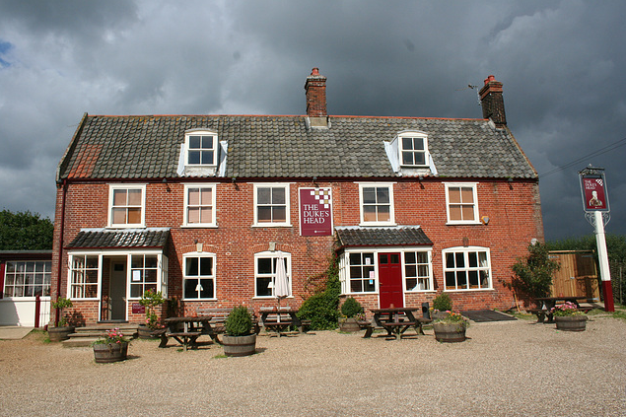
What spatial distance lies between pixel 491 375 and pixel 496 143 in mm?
14889

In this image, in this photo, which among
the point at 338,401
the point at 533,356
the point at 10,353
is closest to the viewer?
the point at 338,401

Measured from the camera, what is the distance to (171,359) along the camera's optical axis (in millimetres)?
11802

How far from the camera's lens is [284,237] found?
60.4 feet

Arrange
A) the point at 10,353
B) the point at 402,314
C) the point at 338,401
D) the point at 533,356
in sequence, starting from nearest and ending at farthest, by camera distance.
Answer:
the point at 338,401
the point at 533,356
the point at 10,353
the point at 402,314

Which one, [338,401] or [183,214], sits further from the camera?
[183,214]

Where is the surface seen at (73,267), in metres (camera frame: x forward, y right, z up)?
(16.90, -8.37, -2.07)

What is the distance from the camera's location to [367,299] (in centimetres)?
1699

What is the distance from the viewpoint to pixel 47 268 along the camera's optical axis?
20.5 m

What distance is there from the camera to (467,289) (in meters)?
18.8

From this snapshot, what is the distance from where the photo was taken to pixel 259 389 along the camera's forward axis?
27.1 ft

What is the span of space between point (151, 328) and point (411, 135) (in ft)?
40.3

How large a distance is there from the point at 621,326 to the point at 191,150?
15.7 meters

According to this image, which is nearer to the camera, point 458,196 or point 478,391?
point 478,391

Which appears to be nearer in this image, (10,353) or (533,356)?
(533,356)

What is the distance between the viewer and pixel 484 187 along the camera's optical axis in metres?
19.8

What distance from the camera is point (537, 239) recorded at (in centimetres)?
1973

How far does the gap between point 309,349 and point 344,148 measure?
1012cm

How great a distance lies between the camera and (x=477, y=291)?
18.8 metres

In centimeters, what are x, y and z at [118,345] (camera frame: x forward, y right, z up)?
(1148, -461, -325)

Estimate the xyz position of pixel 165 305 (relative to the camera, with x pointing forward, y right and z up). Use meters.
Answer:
(16.70, -5.10, -3.33)

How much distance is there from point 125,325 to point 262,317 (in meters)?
4.52

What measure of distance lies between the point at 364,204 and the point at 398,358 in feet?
29.5
